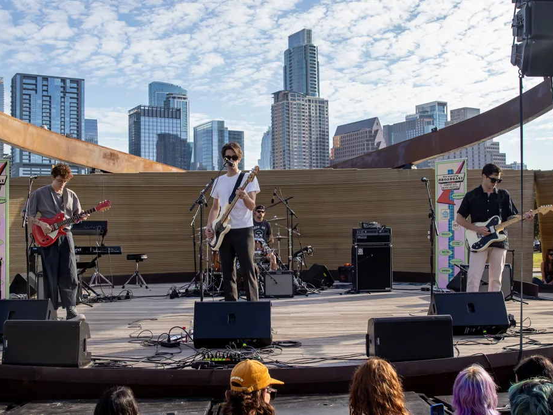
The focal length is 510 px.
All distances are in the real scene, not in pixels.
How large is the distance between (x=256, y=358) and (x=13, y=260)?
773 centimetres

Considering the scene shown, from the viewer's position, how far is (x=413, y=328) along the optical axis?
390 cm

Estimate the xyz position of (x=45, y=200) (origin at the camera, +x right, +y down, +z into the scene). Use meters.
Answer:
(-2.51, -0.07, 5.56)

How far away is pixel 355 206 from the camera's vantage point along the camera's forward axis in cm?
1041

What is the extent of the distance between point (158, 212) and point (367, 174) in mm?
4313

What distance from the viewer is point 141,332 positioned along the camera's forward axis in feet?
17.0

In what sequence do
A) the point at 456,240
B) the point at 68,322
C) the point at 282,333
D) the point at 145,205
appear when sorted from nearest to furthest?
the point at 68,322 → the point at 282,333 → the point at 456,240 → the point at 145,205

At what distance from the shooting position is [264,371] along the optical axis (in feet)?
7.77

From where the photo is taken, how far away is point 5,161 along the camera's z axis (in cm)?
792

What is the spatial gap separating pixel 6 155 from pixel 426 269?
26.1 feet

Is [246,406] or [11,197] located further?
[11,197]

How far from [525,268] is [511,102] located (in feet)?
10.3

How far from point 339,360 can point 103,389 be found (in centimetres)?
178

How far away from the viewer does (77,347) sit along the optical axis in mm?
3789

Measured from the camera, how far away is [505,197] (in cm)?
598

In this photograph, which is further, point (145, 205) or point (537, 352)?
point (145, 205)

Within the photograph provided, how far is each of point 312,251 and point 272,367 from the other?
655 centimetres

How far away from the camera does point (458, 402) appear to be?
2.22 meters

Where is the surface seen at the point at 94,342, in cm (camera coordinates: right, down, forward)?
(-170, 126, 478)

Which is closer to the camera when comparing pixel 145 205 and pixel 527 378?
pixel 527 378

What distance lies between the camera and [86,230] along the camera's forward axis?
853 centimetres

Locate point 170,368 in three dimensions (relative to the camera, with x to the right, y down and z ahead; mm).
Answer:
(-779, 1186, 3786)

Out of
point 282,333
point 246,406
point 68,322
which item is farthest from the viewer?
point 282,333
